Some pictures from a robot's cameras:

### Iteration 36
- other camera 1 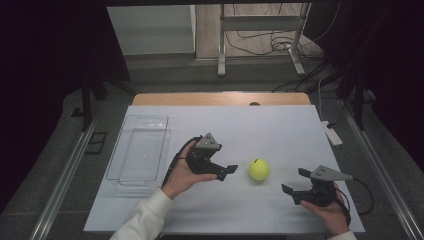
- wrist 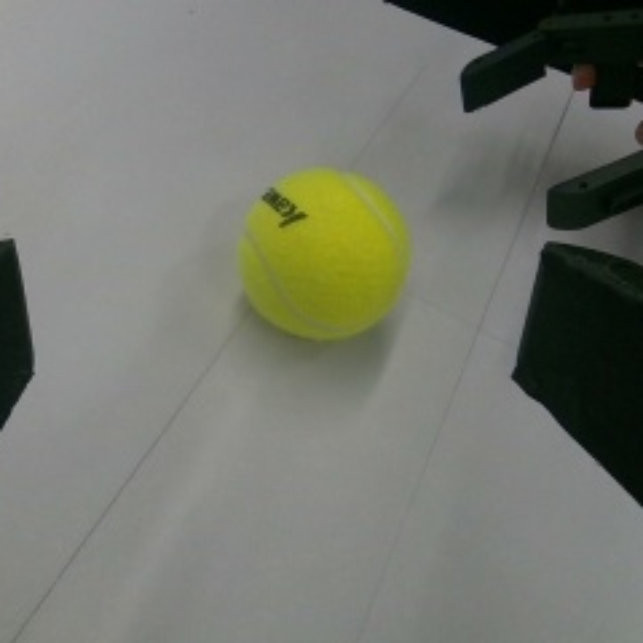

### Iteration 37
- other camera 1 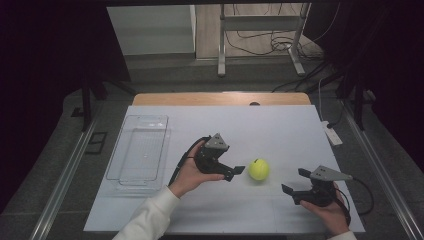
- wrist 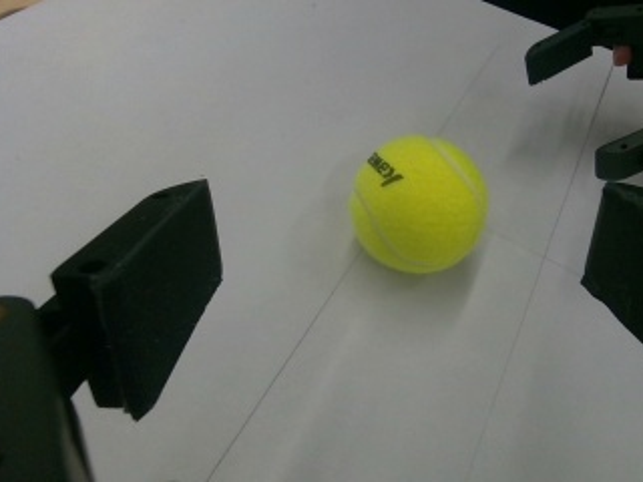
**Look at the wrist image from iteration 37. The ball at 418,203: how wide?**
around 61 millimeters

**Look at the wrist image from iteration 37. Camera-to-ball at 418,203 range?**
around 184 millimeters

